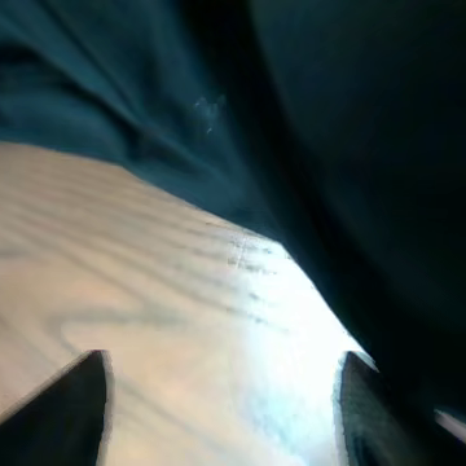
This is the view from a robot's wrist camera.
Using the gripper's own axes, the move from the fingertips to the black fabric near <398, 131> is 4.0 cm to the right, 5.2 cm up and 2.4 cm forward.
